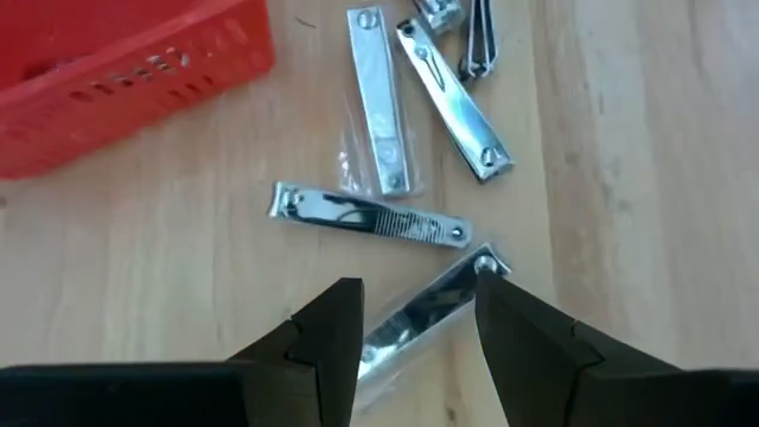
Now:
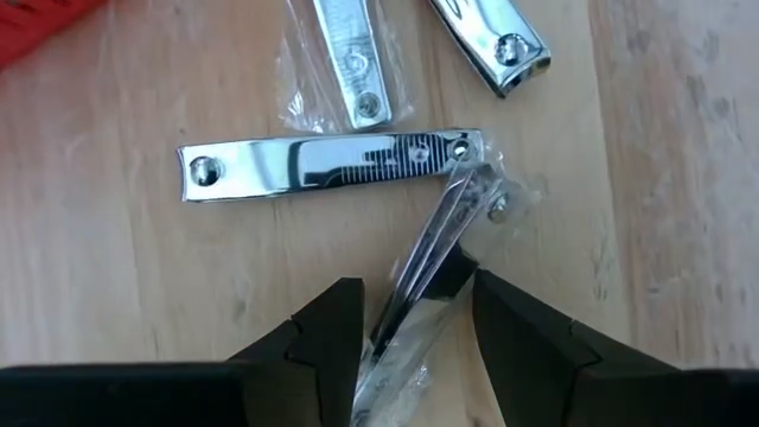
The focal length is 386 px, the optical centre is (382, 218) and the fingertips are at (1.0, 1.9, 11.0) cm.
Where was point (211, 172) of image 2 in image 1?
[290, 201]
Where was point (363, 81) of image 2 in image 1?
[392, 164]
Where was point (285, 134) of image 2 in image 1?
[334, 193]
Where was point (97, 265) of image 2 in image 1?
[185, 271]
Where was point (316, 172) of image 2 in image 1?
[356, 222]
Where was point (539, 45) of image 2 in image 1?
[507, 156]
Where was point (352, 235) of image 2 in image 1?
[376, 271]
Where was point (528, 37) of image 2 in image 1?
[500, 150]
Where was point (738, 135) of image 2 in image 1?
[632, 223]
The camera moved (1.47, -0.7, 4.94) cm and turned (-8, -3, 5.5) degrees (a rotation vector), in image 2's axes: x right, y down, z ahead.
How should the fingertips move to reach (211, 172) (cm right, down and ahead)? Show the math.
In image 1: (290, 201)
Lens distortion: small
With the camera's turn undone = (290, 201) rotated by (8, 3, -5.5) degrees = (306, 155)
Disparity in x = 306 - 211 = 95 px
Pixels from centre = 306 - 382 = -76 px
Depth = (focal length * move right - pixels from centre * move ahead) / disparity = (386 * 1.47 - (-76) * 4.94) / 95 = (567.42 - (-375.44)) / 95 = 942.86 / 95 = 9.9 cm
Right of the camera = (x - centre x) * depth / focal length = (211 - 382) * 9.9 / 386 = -4.4 cm
Down from the camera = (y - centre y) * depth / focal length = (172 - 218) * 9.9 / 386 = -1.2 cm
From the fingertips = (right, down, depth) - fingertips = (-4.4, -1.2, 9.9) - (1.0, 1.9, 11.0) = (-5.4, -3.1, -1.1) cm
Would the fingertips close on that exact spot? no
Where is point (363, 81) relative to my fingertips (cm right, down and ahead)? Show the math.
In image 1: (392, 164)
Lens distortion: small
With the camera's turn undone = (392, 164) rotated by (8, 3, -5.5) degrees = (405, 106)
Disparity in x = 405 - 363 = 42 px
Pixels from centre = 405 - 382 = 23 px
Depth = (focal length * move right - pixels from centre * move ahead) / disparity = (386 * 1.47 - 23 * 4.94) / 42 = (567.42 - 113.62) / 42 = 453.8 / 42 = 10.8 cm
Right of the camera = (x - centre x) * depth / focal length = (363 - 382) * 10.8 / 386 = -0.5 cm
Down from the camera = (y - centre y) * depth / focal length = (81 - 218) * 10.8 / 386 = -3.8 cm
From the fingertips = (right, down, depth) - fingertips = (-0.5, -3.8, 10.8) - (1.0, 1.9, 11.0) = (-1.5, -5.7, -0.2) cm
Would the fingertips close on that exact spot? no
